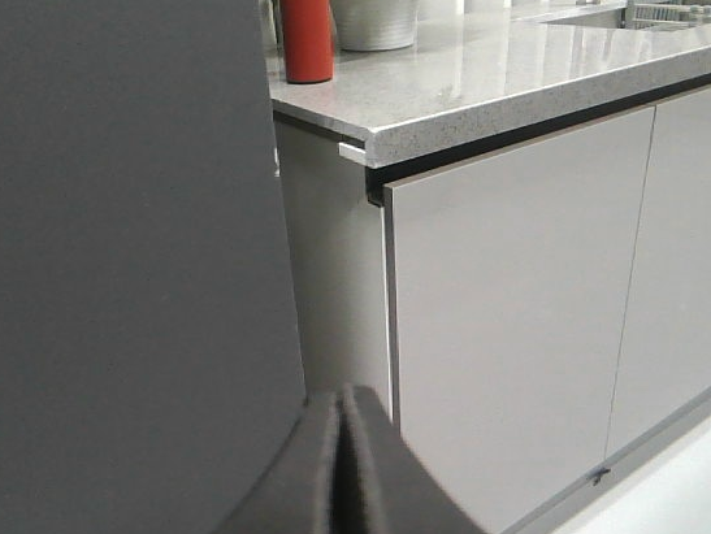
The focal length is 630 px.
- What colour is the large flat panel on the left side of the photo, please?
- Dark grey.
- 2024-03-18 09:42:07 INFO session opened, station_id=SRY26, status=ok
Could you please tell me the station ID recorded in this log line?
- The station ID recorded in the log line is SRY26.
- Which one is closer to the lens, the door @ (91, 246) or the red cylindrical bottle @ (307, 17), in this image?
- I'd say the door.
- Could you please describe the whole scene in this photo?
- The photo shows a kitchen-like counter with plain, handleless cabinet fronts beneath it and a few items standing on top. A large, dark flat panel fills the left side, and dark gripper fingers point up from the bottom edge. Part of a sink area can be seen at the top right.
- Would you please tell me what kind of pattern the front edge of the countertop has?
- The front edge of the countertop has a fine speckled pattern, like stone.
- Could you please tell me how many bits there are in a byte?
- There are eight bits in a byte.
